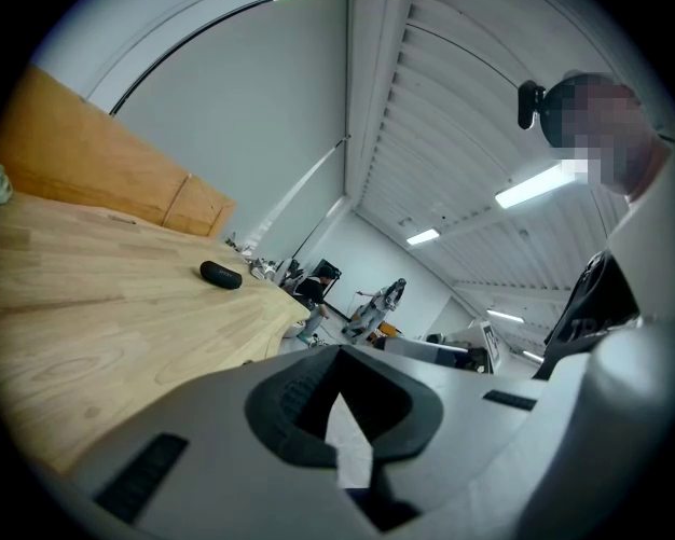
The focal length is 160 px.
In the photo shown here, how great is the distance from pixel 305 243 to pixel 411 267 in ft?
9.818

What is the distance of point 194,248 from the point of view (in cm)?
58.4

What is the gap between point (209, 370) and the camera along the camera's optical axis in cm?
23.7

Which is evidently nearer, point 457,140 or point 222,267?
point 222,267

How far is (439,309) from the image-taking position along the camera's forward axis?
14.536ft

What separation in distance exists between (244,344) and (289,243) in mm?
2606

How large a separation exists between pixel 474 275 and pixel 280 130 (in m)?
4.567

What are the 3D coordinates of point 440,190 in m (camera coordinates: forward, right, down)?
(2.066, 1.556, -1.199)

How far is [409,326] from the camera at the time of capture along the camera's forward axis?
434.8 centimetres

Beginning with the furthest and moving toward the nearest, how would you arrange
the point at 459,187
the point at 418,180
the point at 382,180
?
1. the point at 382,180
2. the point at 418,180
3. the point at 459,187

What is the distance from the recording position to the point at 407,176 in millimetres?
2295

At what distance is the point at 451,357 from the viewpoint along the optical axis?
0.428 ft

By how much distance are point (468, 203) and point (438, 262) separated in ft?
8.344

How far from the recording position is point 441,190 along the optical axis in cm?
204.6

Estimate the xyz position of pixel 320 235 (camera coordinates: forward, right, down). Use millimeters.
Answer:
(3684, -385, -797)

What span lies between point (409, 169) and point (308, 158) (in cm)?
154.6

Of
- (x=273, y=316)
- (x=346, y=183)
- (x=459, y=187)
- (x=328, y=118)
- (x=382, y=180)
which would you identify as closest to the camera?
(x=273, y=316)

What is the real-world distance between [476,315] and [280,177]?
6.321 metres

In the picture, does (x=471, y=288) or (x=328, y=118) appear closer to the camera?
(x=328, y=118)

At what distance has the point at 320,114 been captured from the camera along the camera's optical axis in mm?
1196

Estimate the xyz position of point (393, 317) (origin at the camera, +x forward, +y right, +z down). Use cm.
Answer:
(432.4, 154.4, 132.9)

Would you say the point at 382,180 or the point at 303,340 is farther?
the point at 382,180

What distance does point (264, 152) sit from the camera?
3.458 ft
